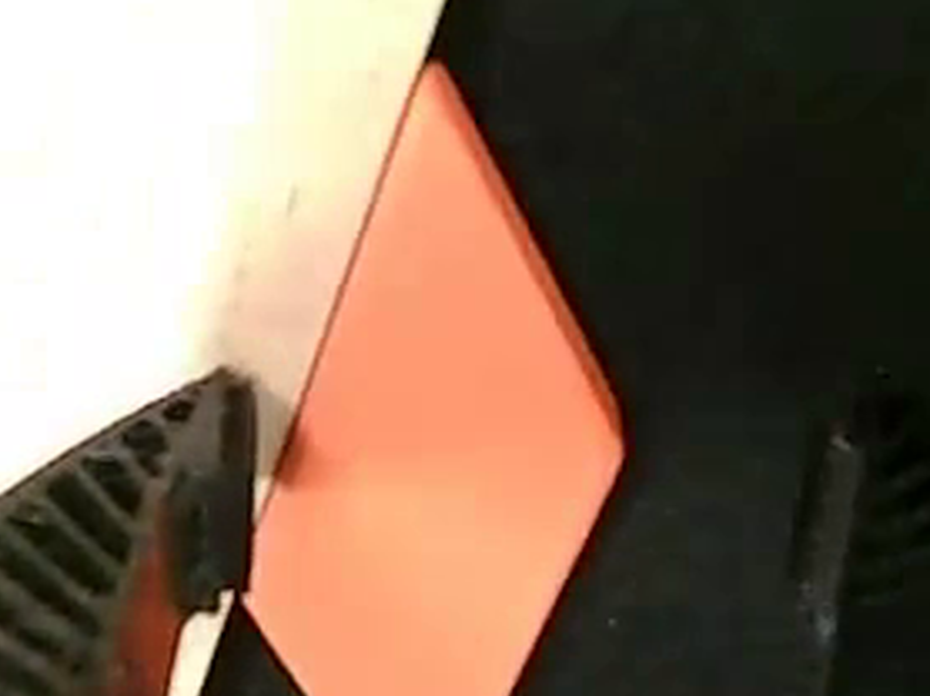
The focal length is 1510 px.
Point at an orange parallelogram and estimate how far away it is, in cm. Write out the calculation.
Pixel: (436, 436)
Opposite edges: (299, 415), (594, 522)
Size in the image = √((594 - 299)² + (522 - 415)²) = 314 px
True size ≈ 2.6 cm
Distance = focal length · true size / size in the image = 1510 · 2.6 / 314 = 12.5 cm
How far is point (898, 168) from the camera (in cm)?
11.2
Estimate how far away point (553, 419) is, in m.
0.122
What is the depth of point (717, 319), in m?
0.118
